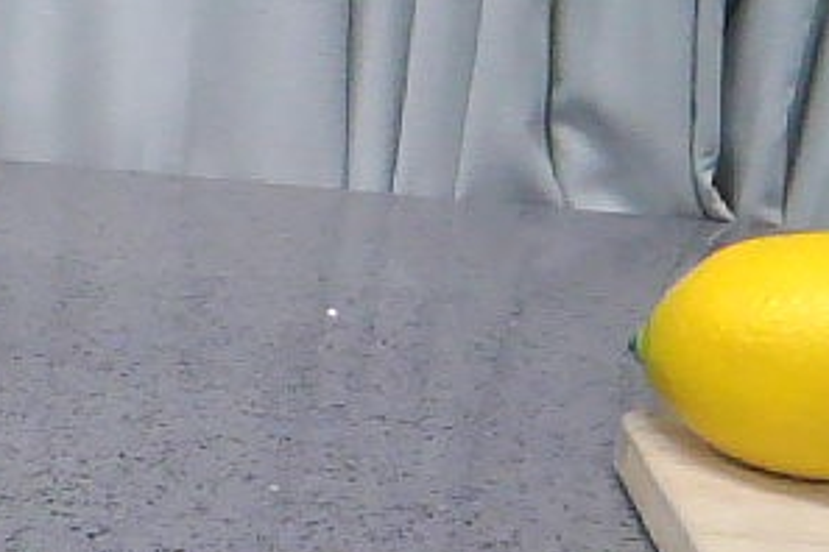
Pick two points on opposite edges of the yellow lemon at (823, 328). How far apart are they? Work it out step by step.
Actual size: about 6.5 cm
Endpoints: (823, 232), (823, 480)
Apparent size = 480 - 232 = 248 px
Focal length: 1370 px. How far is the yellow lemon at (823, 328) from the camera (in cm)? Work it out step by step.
Distance = focal length * actual size / apparent size = 1370 * 6.5 / 248 = 35.9 cm
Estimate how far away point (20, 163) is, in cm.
69.3
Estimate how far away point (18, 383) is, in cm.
43.2
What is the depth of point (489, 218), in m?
0.680
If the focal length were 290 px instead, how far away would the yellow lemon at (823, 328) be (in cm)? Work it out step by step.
Distance = focal length * actual size / apparent size = 290 * 6.5 / 248 = 7.6 cm
